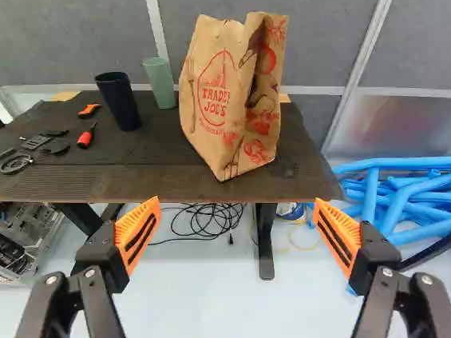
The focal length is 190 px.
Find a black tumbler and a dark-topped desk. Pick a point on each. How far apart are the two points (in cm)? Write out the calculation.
Black tumbler: at (118, 101), depth ≈ 56.4 cm
Dark-topped desk: at (79, 179), depth ≈ 47.1 cm
Offset in the image plane ≈ 23.0 cm
Depth offset = 56.4 - 47.1 = 9.3 cm
Straight-line distance = √(offset in the image plane² + depth offset²) = √(23.0² + 9.3²) = 24.8 cm
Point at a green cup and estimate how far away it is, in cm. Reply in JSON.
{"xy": [160, 84], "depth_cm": 68.8}
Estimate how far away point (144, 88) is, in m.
0.947
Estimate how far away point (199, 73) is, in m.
0.529
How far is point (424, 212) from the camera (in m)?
1.015
